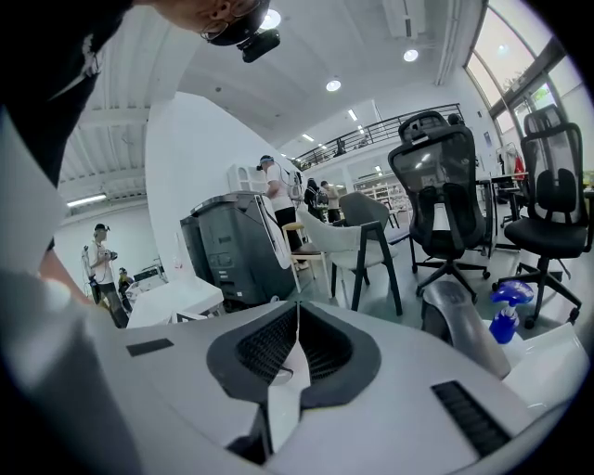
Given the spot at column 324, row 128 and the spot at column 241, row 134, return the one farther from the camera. spot at column 324, row 128
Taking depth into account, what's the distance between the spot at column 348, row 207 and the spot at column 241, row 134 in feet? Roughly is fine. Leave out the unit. 11
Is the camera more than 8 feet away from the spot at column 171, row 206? no
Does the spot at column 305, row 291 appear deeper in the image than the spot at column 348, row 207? yes
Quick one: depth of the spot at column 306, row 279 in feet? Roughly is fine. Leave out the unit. 5
